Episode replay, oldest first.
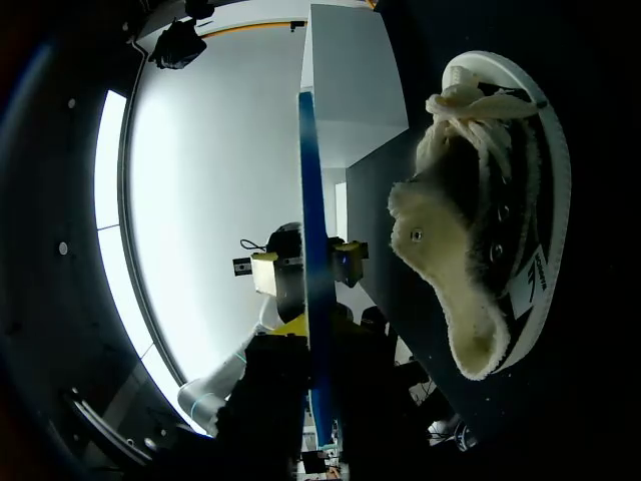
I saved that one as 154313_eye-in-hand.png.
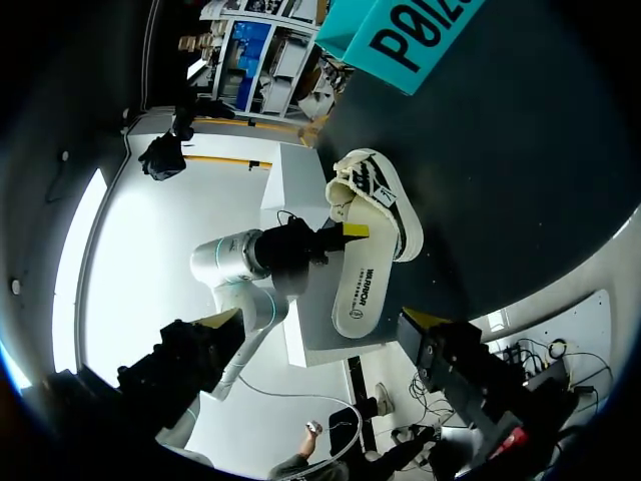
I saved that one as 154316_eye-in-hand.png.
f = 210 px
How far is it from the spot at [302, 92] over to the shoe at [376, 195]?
2571 mm
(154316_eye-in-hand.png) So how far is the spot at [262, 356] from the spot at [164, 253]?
1139 mm
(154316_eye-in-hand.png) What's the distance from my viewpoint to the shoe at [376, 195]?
313 mm
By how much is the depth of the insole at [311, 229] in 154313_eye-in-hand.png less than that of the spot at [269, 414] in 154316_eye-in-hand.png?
1057 mm
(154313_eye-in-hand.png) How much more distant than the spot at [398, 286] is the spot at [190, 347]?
1301 mm
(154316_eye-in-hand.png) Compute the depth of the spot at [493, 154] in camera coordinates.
185 mm
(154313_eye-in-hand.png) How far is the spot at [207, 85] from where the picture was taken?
1141 mm
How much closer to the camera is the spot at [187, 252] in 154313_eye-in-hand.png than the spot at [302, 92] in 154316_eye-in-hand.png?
736 mm
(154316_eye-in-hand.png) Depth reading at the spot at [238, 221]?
1772 mm
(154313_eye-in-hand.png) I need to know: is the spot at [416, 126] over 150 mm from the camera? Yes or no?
yes
